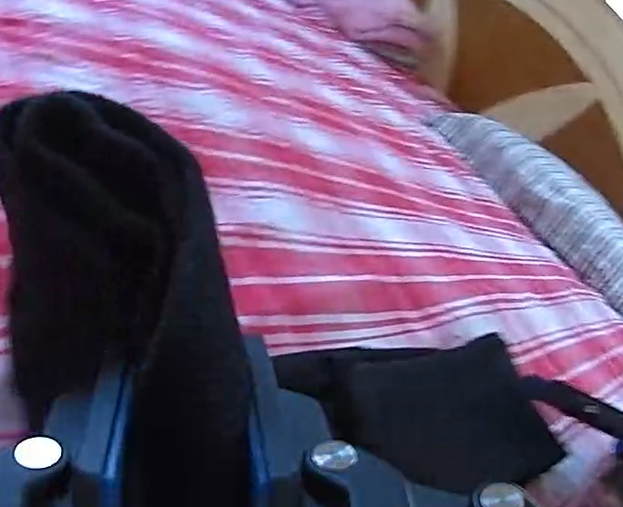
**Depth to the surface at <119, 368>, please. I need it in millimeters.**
98 mm or so.

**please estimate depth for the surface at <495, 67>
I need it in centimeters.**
It's 147.1 cm away.

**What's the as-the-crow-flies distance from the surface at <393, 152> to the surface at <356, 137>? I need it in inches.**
My estimate is 3.4 in.

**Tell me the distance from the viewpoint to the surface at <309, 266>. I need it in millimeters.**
Approximately 471 mm.

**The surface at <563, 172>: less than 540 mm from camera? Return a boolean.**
false

